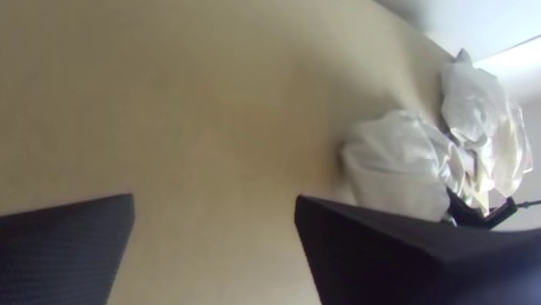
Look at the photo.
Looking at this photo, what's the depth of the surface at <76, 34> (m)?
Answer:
~0.242 meters.
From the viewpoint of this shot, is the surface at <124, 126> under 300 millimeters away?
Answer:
Yes.
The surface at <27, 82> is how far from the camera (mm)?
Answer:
~213 millimeters.
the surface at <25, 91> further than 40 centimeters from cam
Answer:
No.
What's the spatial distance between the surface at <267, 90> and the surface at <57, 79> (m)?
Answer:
~0.211 meters.
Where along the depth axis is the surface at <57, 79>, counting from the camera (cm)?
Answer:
~22.9 centimeters.
